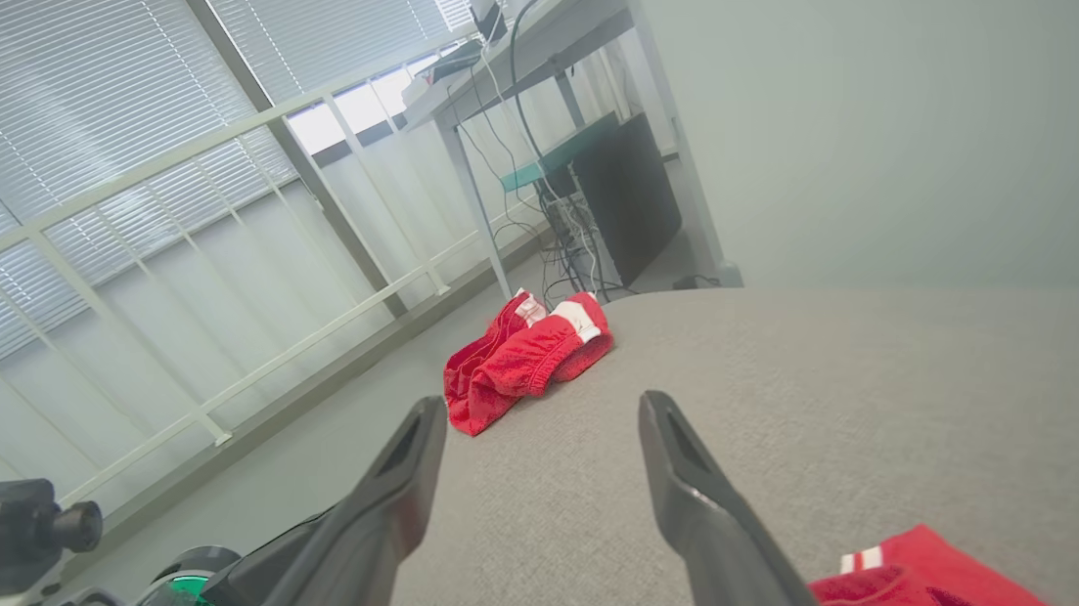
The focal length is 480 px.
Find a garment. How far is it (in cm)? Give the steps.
Location: (557, 348)
Edges: (508, 338), (544, 392)
Size in pixels = √((544 − 508)² + (392 − 338)²) = 65 px
True size ≈ 6.7 cm
Depth = focal length × true size ÷ size in pixels = 480 × 6.7 ÷ 65 = 49.5 cm
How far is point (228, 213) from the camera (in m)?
2.07
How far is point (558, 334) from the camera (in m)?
0.49
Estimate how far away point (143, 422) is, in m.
2.04
